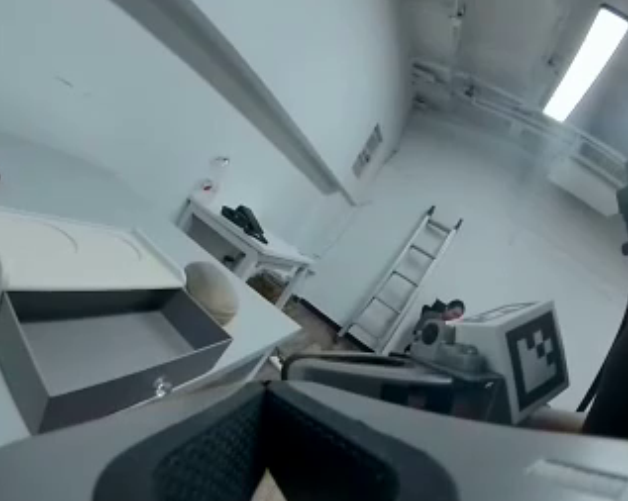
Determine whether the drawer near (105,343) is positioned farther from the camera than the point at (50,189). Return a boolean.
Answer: false
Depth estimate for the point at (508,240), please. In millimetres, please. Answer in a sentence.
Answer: From where the picture was taken, the point at (508,240) is about 3120 mm away.
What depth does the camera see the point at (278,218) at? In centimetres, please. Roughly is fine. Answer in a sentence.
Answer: The camera sees the point at (278,218) at a depth of 250 cm.
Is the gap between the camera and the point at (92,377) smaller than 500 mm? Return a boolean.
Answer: true
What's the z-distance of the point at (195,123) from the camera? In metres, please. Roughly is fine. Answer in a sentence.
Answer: The z-distance from the camera to the point at (195,123) is 1.31 m.
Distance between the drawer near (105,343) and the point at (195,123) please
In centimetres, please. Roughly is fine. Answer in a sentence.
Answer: The real-world distance between the drawer near (105,343) and the point at (195,123) is approximately 132 cm.
